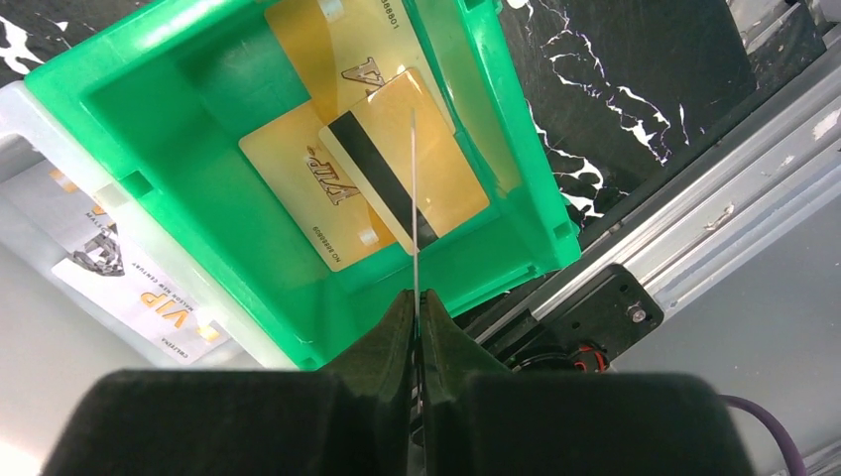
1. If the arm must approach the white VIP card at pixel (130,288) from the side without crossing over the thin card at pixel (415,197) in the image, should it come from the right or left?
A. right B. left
B
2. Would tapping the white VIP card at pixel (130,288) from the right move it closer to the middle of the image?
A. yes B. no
B
